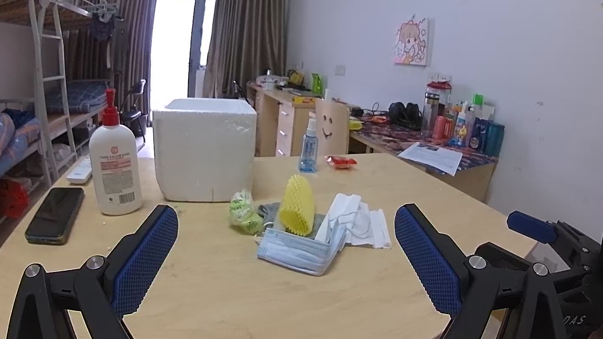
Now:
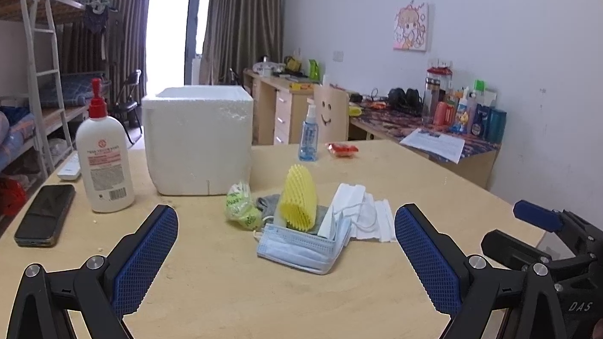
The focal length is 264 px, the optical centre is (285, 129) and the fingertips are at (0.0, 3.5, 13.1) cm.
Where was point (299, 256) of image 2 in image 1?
[296, 258]
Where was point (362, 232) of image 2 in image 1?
[356, 238]
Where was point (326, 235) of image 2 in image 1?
[322, 239]
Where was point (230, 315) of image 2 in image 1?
[230, 310]
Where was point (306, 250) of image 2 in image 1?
[303, 253]
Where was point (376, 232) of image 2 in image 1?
[370, 239]
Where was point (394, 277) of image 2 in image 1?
[386, 280]
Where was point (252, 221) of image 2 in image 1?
[253, 226]
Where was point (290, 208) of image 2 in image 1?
[289, 214]
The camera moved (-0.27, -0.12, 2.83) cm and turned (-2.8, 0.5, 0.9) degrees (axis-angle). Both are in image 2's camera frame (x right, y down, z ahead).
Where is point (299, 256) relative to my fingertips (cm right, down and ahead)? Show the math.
Same point in image 1: (296, 258)
Lens distortion: too large to triangulate
Estimated depth ~ 27.5 cm
Right of the camera ~ 1.6 cm
Down from the camera ~ 14.4 cm
From the fingertips = (right, down, depth) - fingertips = (1.6, 14.4, 27.5) - (0.0, 3.5, 13.1) = (1.6, 10.9, 14.4) cm
Between the fingers? no
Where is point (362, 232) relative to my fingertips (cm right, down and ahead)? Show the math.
Same point in image 1: (356, 238)
Lens distortion: too large to triangulate
Estimated depth ~ 34.0 cm
Right of the camera ~ 10.8 cm
Down from the camera ~ 14.4 cm
From the fingertips = (right, down, depth) - fingertips = (10.8, 14.4, 34.0) - (0.0, 3.5, 13.1) = (10.8, 10.9, 20.9) cm
Between the fingers? no
